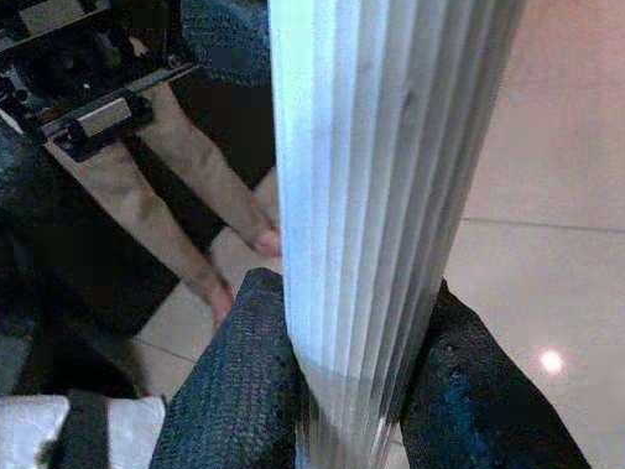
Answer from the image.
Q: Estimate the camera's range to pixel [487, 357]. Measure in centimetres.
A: 7.0
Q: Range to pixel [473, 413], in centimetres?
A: 6.2
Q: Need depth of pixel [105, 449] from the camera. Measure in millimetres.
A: 347
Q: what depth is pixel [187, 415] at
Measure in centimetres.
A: 6.0
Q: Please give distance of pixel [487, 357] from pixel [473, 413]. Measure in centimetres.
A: 1.1
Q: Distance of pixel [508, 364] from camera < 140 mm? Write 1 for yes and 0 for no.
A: 1
